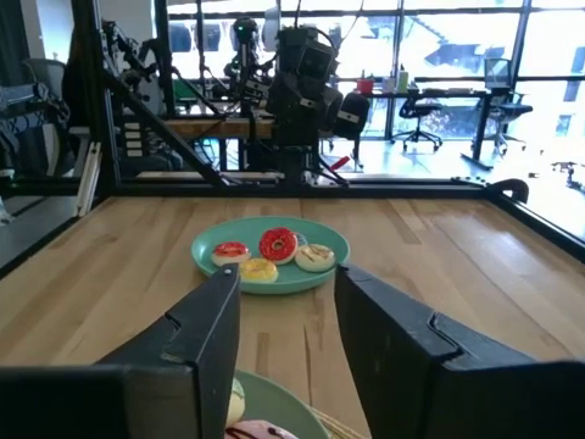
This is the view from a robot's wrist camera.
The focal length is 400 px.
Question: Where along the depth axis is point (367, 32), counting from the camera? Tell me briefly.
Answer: Approximately 4.19 metres.

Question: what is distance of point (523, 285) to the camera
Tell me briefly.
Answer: About 0.48 metres.

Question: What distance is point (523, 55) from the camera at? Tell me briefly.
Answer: The camera is 4.09 metres from point (523, 55).

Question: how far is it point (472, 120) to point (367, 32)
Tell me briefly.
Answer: Around 1.44 metres, point to point.

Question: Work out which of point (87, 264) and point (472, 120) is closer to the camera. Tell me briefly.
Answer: Point (87, 264), I think.

